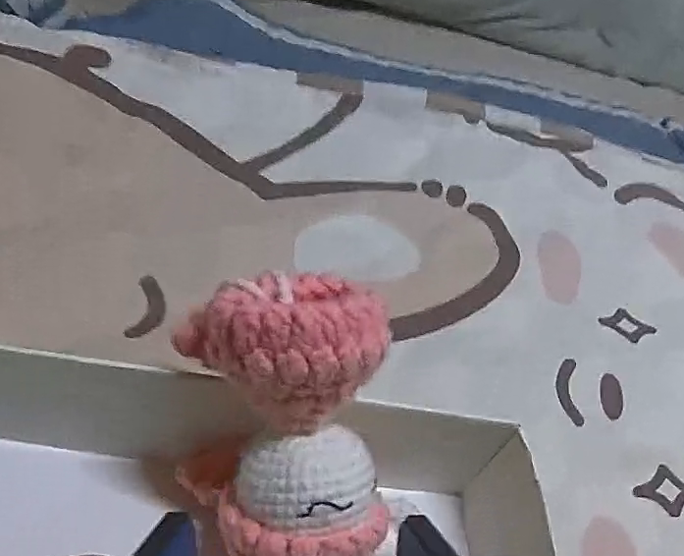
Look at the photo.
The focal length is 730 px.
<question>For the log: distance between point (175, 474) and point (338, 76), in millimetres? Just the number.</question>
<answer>291</answer>
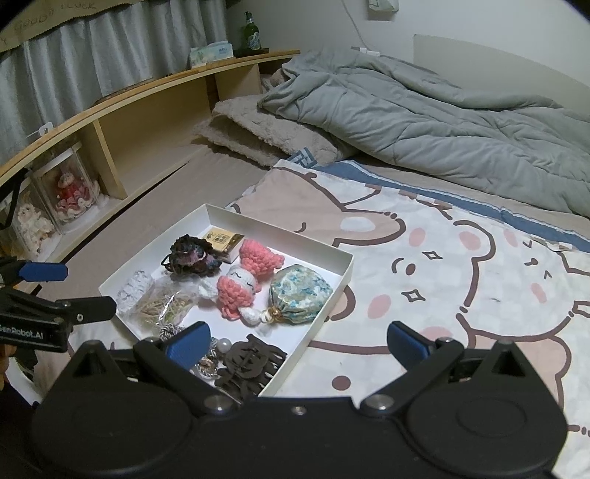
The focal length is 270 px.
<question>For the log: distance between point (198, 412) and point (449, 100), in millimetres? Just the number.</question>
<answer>1034</answer>
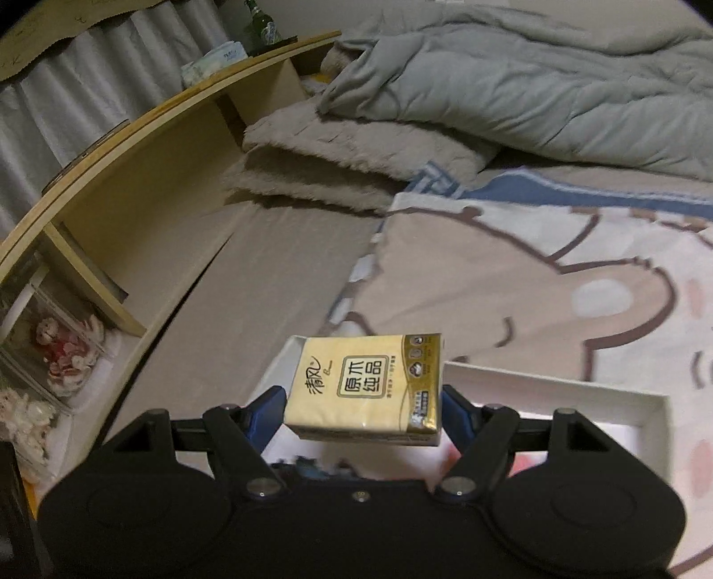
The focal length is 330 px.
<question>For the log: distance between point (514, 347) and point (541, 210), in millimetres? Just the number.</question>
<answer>181</answer>
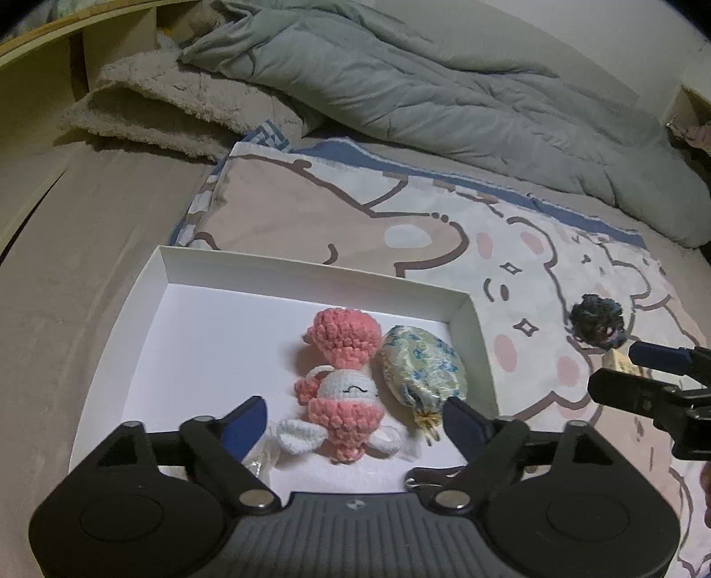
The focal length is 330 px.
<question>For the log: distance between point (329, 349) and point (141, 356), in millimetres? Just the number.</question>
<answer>172</answer>
